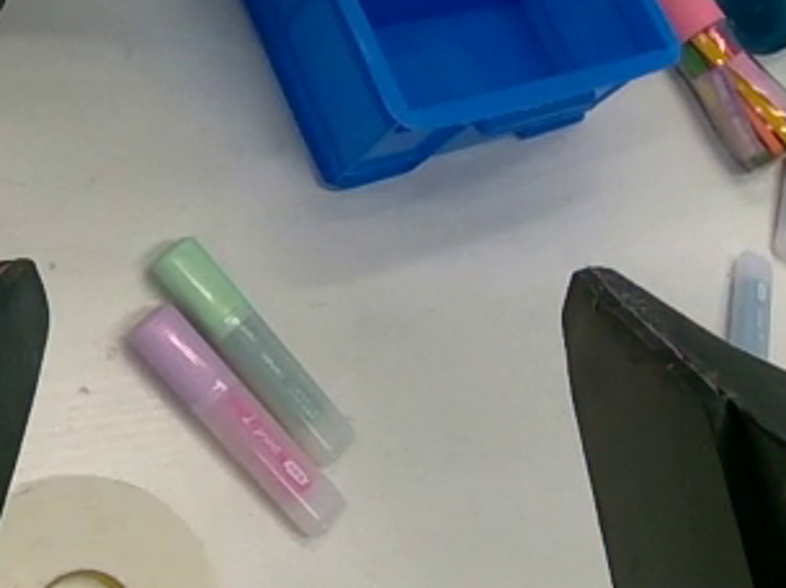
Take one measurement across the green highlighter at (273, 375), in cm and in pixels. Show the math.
Actual span ≈ 11.6 cm
Edges: (167, 251), (340, 453)
Span in the image = √((340 − 167)² + (453 − 251)²) = 266 px
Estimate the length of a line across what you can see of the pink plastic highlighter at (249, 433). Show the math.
Actual span ≈ 11.8 cm
Edges: (145, 319), (331, 523)
Span in the image = √((331 − 145)² + (523 − 319)²) = 276 px
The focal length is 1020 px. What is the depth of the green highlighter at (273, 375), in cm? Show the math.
Depth = focal length × actual span ÷ span in the image = 1020 × 11.6 ÷ 266 = 44.5 cm
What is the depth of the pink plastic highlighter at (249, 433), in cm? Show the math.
Depth = focal length × actual span ÷ span in the image = 1020 × 11.8 ÷ 276 = 43.6 cm
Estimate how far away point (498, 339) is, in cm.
51.9
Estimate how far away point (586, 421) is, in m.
0.135
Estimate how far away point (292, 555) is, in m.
0.427
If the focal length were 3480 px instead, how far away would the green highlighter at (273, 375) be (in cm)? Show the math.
Depth = focal length × actual span ÷ span in the image = 3480 × 11.6 ÷ 266 = 151.8 cm
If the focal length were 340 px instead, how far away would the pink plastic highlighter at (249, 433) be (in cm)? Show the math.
Depth = focal length × actual span ÷ span in the image = 340 × 11.8 ÷ 276 = 14.5 cm
